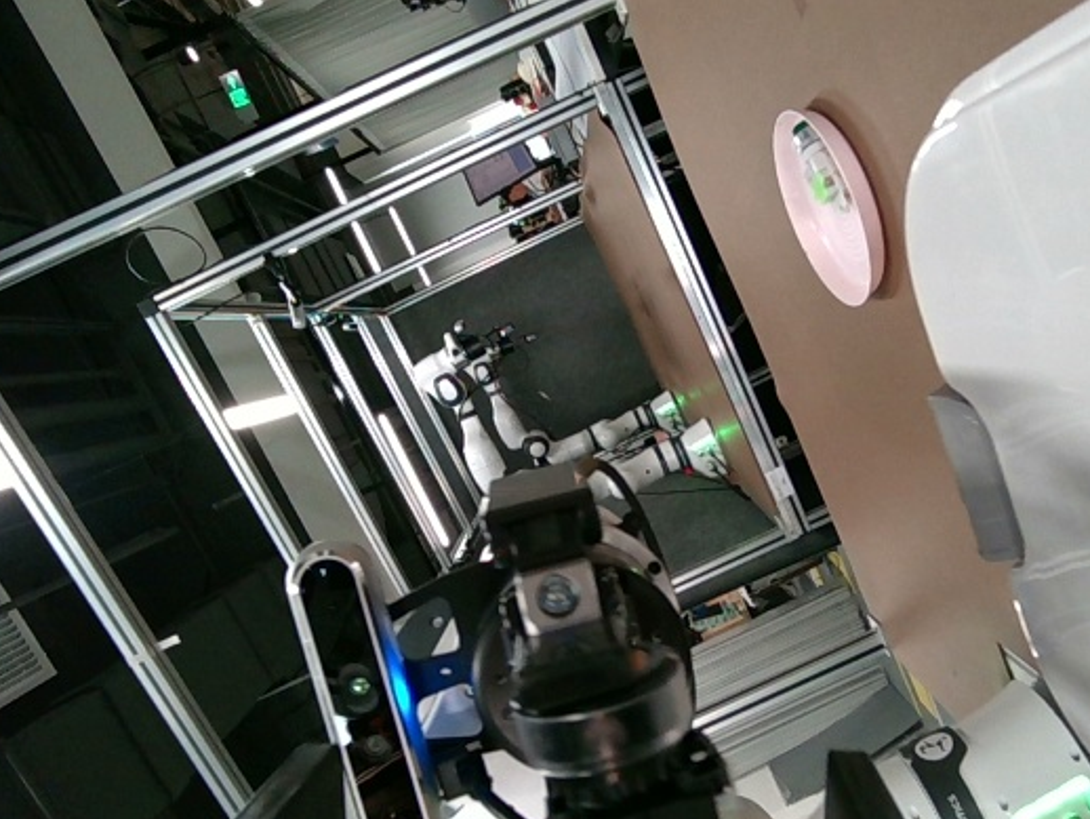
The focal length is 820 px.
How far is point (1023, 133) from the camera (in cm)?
17.6
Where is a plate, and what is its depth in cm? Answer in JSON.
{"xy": [821, 182], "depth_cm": 68.5}
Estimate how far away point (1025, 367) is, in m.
0.22
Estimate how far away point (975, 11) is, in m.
0.43
